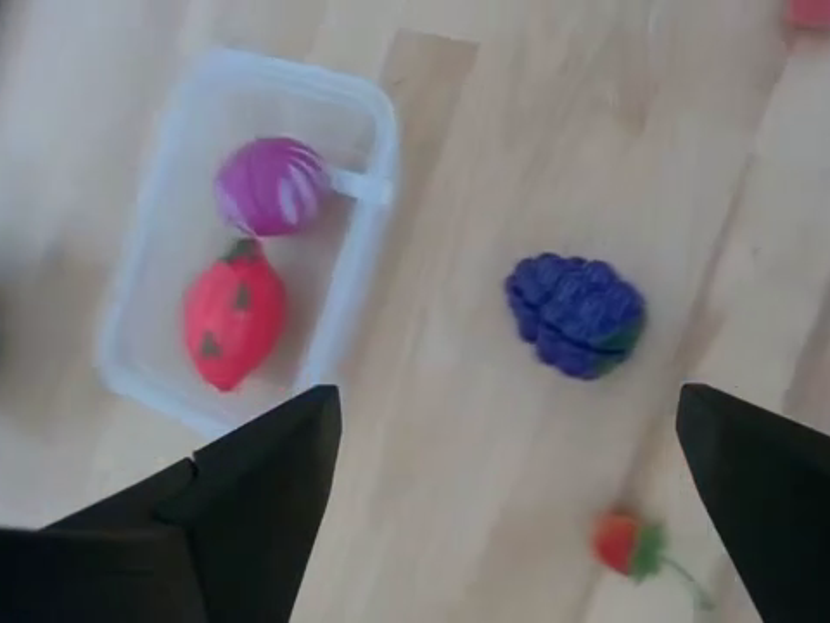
(1) How wide is the magenta ball at pixel x=272, y=180 from the gripper's point of view?
a. 3 centimeters
b. 5 centimeters
c. 2 centimeters
Solution: b
(2) Checking: how far is the small strawberry at pixel x=628, y=542 from my camera right now?
a. 11 centimeters
b. 23 centimeters
Solution: b
(3) How far away does the magenta ball at pixel x=272, y=180 sit from the point where this was shot?
a. 145 centimeters
b. 81 centimeters
c. 26 centimeters
d. 46 centimeters
Solution: c
